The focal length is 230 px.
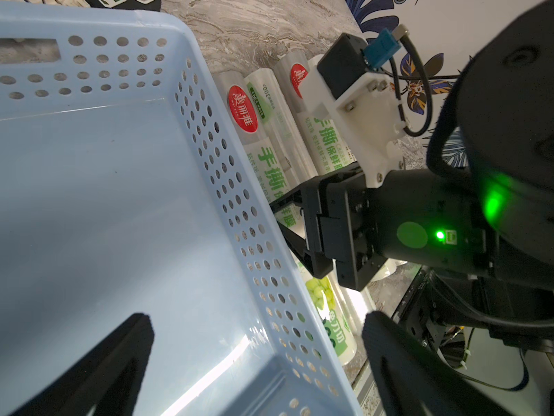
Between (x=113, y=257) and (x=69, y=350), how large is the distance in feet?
0.210

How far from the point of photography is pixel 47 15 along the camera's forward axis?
0.419 feet

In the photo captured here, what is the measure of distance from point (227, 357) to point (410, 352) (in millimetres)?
189

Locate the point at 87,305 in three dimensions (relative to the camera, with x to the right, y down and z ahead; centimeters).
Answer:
(-14.5, 6.9, 16.9)

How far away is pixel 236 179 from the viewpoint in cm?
19.5

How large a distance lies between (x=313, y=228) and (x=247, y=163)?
7.1 cm

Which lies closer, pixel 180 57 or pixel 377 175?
pixel 377 175

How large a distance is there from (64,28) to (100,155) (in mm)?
89

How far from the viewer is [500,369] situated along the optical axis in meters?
0.343

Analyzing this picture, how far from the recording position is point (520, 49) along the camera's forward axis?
0.067m

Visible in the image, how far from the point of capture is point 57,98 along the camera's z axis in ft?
0.561

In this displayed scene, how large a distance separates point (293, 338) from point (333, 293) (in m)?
0.078

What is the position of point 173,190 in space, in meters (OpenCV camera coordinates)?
(-0.103, -0.017, 0.222)

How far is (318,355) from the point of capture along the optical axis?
0.633ft

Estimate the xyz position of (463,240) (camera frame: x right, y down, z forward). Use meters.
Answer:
(0.098, 0.016, 0.132)

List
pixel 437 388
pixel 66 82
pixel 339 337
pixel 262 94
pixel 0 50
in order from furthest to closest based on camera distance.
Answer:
pixel 262 94 → pixel 339 337 → pixel 66 82 → pixel 0 50 → pixel 437 388

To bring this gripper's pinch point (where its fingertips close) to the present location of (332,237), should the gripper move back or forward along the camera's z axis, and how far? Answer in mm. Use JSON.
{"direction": "forward", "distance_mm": 59}

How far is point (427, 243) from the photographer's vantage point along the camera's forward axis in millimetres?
142

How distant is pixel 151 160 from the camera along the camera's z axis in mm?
216

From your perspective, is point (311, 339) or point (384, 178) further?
point (311, 339)

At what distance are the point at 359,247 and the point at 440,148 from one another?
6.8cm

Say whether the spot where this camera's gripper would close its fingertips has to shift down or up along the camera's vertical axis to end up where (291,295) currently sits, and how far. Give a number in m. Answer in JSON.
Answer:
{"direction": "down", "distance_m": 0.020}

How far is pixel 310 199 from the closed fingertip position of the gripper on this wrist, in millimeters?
87

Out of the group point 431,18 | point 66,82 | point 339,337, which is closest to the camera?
point 66,82

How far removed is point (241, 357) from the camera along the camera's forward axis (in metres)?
0.225

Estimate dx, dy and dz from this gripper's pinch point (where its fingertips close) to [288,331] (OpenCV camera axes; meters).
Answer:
(0.017, 0.059, 0.120)

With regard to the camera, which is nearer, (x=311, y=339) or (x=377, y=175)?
(x=377, y=175)
